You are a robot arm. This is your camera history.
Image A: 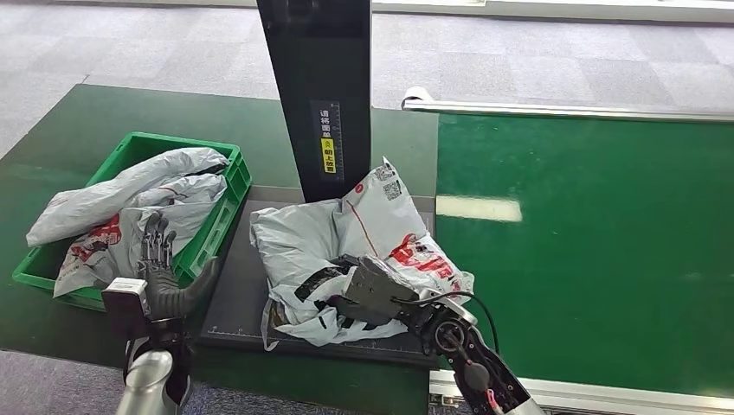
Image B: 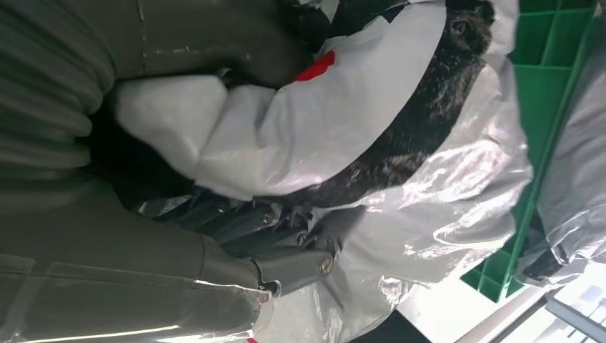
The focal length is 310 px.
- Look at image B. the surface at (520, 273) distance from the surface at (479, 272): 5 centimeters
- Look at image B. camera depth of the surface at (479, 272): 38 centimeters
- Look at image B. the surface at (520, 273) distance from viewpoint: 34 centimeters
